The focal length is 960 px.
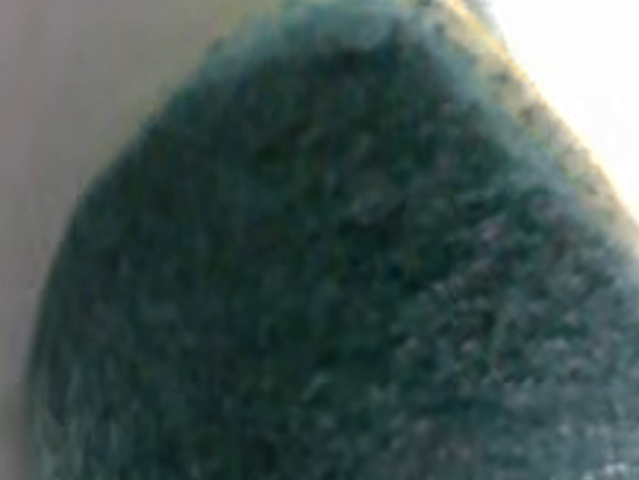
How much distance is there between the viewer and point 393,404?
0.084 meters

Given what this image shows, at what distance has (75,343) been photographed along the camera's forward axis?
0.080 meters

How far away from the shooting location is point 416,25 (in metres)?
0.086

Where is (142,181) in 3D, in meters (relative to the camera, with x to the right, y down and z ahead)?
(-0.015, -0.005, 0.081)

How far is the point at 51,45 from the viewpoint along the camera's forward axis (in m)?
0.071

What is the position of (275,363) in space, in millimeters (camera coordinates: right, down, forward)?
(-4, 10, 81)

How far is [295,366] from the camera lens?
8.1 cm

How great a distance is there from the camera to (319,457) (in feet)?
0.264

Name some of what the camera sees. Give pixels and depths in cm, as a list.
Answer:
- sponge (372, 378): 8.3 cm

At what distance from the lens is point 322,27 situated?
0.273 ft

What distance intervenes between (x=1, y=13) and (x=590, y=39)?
0.179 feet

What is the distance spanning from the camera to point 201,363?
80 mm

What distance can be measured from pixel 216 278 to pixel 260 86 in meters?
0.016

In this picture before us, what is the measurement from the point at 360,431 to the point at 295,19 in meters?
0.034
